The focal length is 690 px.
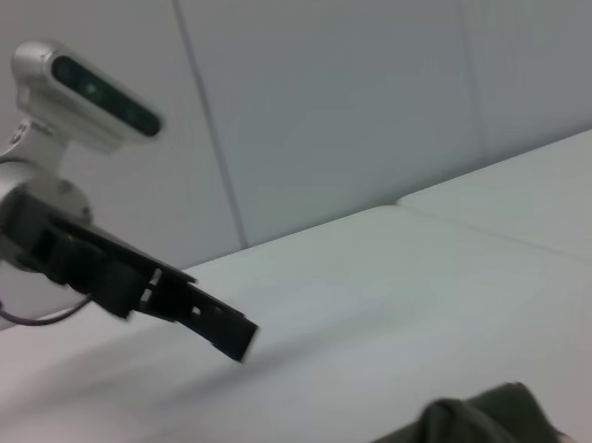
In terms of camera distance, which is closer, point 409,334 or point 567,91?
point 409,334

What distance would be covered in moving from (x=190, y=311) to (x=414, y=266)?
29.7cm

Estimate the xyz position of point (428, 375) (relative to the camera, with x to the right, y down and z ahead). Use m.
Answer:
(0.095, 0.111, 0.501)

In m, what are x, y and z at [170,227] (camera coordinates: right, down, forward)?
(-0.150, 0.007, 0.843)

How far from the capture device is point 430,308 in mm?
606

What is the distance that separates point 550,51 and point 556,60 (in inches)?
0.81

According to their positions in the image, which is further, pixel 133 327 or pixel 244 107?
pixel 244 107

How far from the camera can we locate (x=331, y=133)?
2.962 feet

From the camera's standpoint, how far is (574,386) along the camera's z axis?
44.9 centimetres

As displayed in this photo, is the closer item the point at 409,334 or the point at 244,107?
the point at 409,334

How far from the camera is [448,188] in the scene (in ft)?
3.101

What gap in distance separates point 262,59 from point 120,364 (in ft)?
1.322

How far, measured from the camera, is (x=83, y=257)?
1.424ft

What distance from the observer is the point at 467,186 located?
0.939 meters

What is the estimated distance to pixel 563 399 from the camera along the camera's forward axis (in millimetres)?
438

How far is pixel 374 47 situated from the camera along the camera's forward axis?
35.52 inches

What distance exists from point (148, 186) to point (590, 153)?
59.6cm

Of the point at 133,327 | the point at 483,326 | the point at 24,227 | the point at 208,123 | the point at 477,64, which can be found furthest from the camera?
the point at 477,64

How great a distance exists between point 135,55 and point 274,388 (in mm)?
433

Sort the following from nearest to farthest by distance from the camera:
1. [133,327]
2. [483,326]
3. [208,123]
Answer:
[483,326]
[133,327]
[208,123]

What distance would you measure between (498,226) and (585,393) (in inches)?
13.39

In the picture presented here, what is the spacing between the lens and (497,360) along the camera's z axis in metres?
0.498

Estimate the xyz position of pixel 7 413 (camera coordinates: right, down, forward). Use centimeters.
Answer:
(-23.8, 15.9, 59.2)
